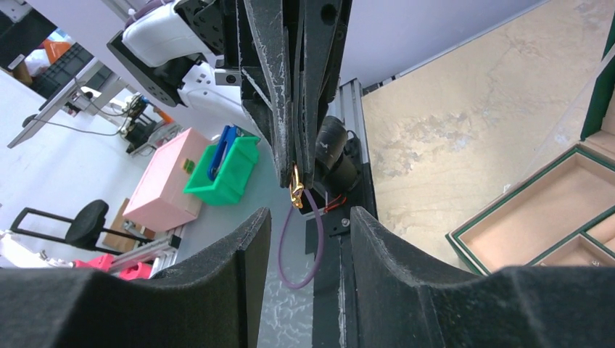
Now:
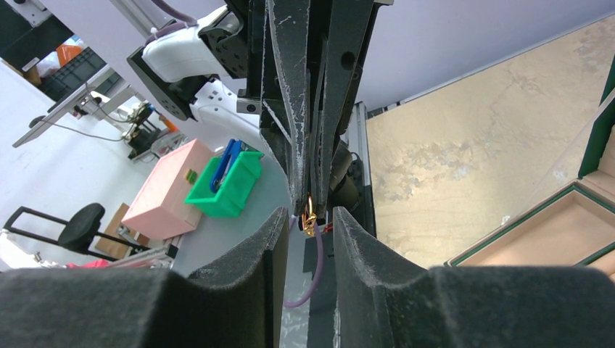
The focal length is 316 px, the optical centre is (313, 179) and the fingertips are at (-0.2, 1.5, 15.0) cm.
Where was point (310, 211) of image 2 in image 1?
[296, 180]
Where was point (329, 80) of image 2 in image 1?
[309, 37]
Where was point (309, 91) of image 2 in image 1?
[288, 51]
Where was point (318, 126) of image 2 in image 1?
[299, 89]
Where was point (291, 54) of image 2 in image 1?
[266, 10]
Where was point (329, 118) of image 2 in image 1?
[311, 79]
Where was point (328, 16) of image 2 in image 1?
out of view
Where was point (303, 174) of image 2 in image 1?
[286, 141]
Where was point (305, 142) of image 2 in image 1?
[287, 106]
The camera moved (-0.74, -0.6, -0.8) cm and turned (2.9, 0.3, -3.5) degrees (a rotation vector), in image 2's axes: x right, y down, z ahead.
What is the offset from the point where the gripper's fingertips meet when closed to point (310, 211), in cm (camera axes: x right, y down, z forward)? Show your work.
Match in image 1: (296, 180)
Lens distortion: small
Without the rotation = (296, 180) rotated by (-2.9, -0.3, 3.5) degrees = (294, 195)
Disparity in x = 294 - 310 = -16 px
Pixels from centre = 294 - 313 = -19 px
Depth = (focal length × move right - pixels from centre × move ahead) / disparity = (316 × (-0.74) - (-19) × (-0.8)) / (-16) = (-233.84 - 15.2) / (-16) = -249.04 / (-16) = 15.6 cm
Right of the camera = (x - centre x) × depth / focal length = (310 - 313) × 15.6 / 316 = -0.1 cm
Down from the camera = (y - centre y) × depth / focal length = (211 - 179) × 15.6 / 316 = 1.6 cm
From the fingertips = (right, down, depth) - fingertips = (-0.1, 1.6, 15.6) - (-0.2, 1.5, 15.0) = (0.1, 0.1, 0.6) cm
Would the fingertips close on that exact spot? yes
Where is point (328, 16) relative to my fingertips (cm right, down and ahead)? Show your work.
Match in image 1: out of view, so can't triangulate
Depth ≈ 15.6 cm
Right of the camera = (x - centre x) × depth / focal length = (328 - 313) × 15.6 / 316 = 0.7 cm
Down from the camera = (y - centre y) × depth / focal length = (16 - 179) × 15.6 / 316 = -8.0 cm
From the fingertips = (right, down, depth) - fingertips = (0.7, -8.0, 15.6) - (-0.2, 1.5, 15.0) = (0.9, -9.5, 0.6) cm
Would the fingertips close on that exact spot? no
